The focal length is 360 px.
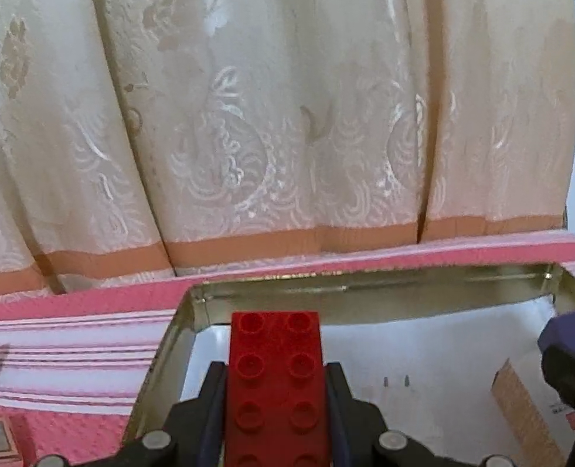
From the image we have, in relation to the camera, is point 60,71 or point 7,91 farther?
point 7,91

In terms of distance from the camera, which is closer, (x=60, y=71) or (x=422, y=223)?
(x=60, y=71)

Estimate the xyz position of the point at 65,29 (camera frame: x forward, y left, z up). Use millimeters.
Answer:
(232, 188, 188)

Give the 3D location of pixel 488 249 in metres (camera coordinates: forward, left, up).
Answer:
(0.371, -0.234, -0.012)

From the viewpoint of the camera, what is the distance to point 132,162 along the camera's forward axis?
307 millimetres

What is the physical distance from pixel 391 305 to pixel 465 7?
0.290 meters

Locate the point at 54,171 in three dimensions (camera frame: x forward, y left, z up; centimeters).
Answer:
(29.9, 22.9, 6.9)

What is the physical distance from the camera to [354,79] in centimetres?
31.0

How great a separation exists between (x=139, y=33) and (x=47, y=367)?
30.0 centimetres

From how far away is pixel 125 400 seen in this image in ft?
0.663

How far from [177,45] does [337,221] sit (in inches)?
9.23

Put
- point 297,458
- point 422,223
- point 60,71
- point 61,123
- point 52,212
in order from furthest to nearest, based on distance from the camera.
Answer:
point 422,223
point 52,212
point 61,123
point 60,71
point 297,458

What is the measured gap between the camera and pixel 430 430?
141 mm

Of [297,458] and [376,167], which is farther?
[376,167]

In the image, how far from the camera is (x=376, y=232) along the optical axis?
37.8 cm

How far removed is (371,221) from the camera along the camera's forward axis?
37.3cm

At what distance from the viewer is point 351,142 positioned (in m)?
0.341

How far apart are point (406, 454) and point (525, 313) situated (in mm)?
238

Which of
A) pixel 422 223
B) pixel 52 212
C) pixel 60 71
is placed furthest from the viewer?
pixel 422 223

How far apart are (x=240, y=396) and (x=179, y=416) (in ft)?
0.069

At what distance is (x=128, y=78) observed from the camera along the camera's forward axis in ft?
0.948

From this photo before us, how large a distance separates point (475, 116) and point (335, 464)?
0.355 m

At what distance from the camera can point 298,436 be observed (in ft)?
0.291
